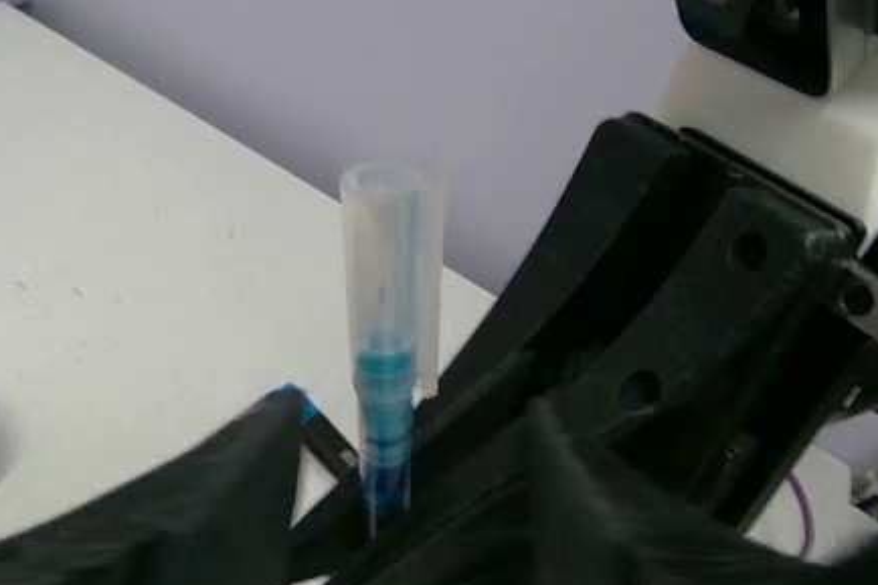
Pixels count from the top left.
[INFO] jaw tip to the blue pen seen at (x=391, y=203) distance: 5.1 cm.
